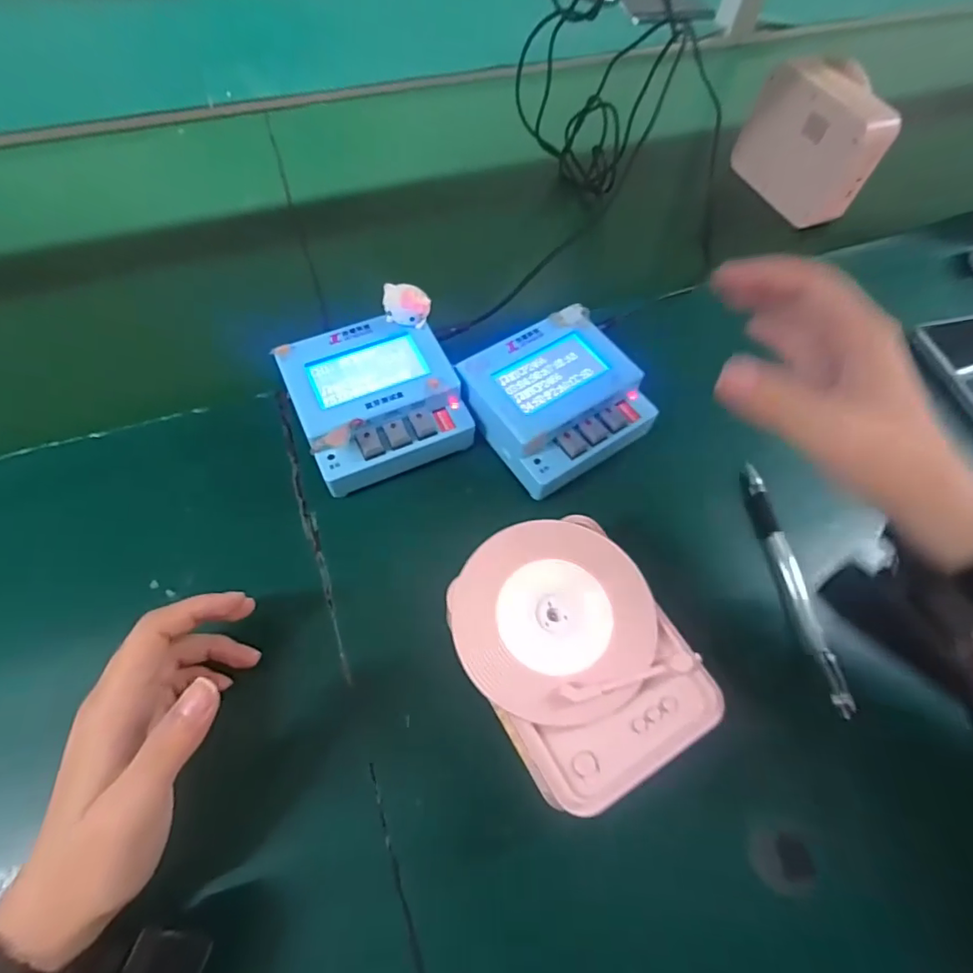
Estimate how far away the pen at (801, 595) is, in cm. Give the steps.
Opposite edges: (742, 468), (844, 719)
Real span across the line of sight ≈ 16.9 cm
Span in pixels = sqrt((844 - 742)^2 + (719 - 468)^2) = 271 px
Focal length ≈ 530 px
Distance = focal length * real span / span in pixels = 530 * 16.9 / 271 = 33.1 cm
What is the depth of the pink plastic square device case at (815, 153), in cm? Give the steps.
Opposite edges: (861, 65), (767, 203)
Real span across the line of sight ≈ 15.8 cm
Span in pixels = sqrt((861 - 767)^2 + (203 - 65)^2) = 167 px
Distance = focal length * real span / span in pixels = 530 * 15.8 / 167 = 50.1 cm
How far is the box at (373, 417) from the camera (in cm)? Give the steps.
Opposite edges: (300, 425), (453, 367)
Real span across the line of sight ≈ 10.8 cm
Span in pixels = sqrt((453 - 300)^2 + (425 - 367)^2) = 164 px
Distance = focal length * real span / span in pixels = 530 * 10.8 / 164 = 34.9 cm
